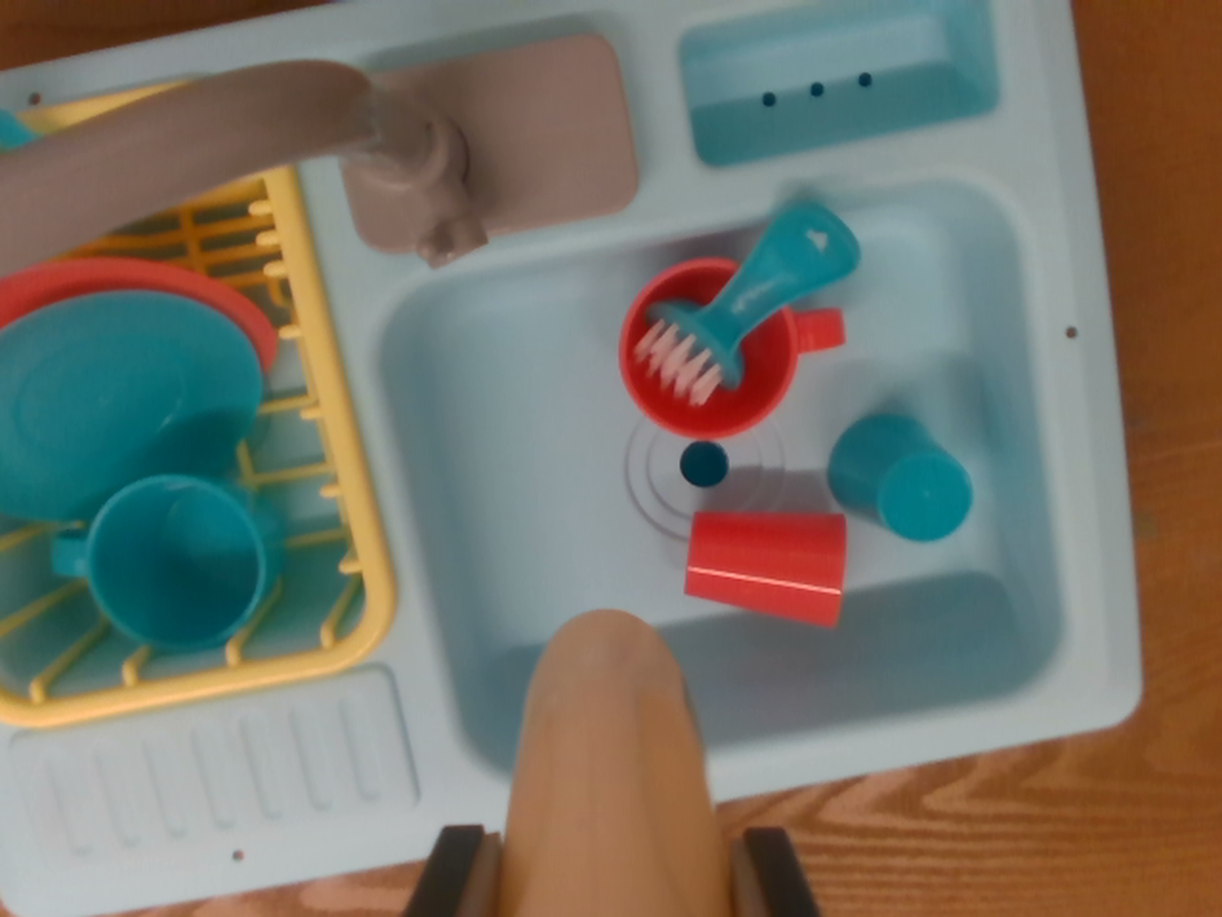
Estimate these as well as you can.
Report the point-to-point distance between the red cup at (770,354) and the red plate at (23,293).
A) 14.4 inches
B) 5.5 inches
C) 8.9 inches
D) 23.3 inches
C)
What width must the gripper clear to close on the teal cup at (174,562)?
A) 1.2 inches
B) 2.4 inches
B)
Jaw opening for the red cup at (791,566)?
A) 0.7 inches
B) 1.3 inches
B)
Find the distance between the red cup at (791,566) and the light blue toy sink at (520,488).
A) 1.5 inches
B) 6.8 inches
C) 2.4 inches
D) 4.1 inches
D)
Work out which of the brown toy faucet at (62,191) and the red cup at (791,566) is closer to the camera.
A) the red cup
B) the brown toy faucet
B)
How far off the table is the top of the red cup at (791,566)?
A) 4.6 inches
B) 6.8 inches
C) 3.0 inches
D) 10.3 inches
C)
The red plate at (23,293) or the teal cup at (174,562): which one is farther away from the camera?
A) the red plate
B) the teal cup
B)
